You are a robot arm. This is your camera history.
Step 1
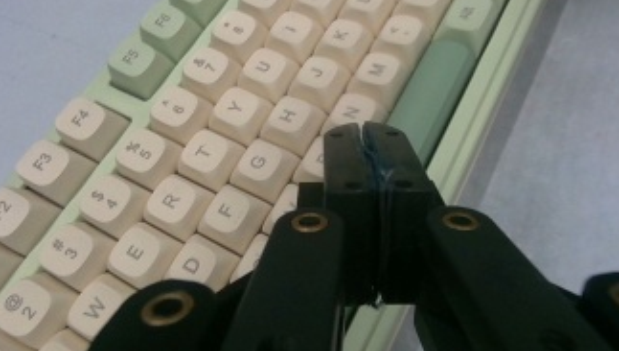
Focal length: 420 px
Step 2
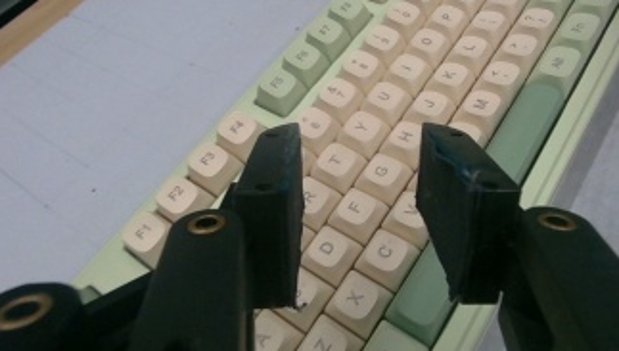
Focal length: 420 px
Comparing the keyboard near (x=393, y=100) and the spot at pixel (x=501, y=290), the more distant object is the keyboard near (x=393, y=100).
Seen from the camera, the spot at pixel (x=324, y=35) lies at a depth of 20.2 centimeters.
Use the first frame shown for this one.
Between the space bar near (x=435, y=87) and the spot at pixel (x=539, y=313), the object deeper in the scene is the space bar near (x=435, y=87).
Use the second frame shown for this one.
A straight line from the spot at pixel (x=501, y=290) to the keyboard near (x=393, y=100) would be 11.1 centimeters long.
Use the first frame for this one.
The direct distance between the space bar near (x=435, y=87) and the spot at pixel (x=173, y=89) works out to 9.0 centimeters.
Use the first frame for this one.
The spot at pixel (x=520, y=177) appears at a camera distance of 14.4 centimeters.
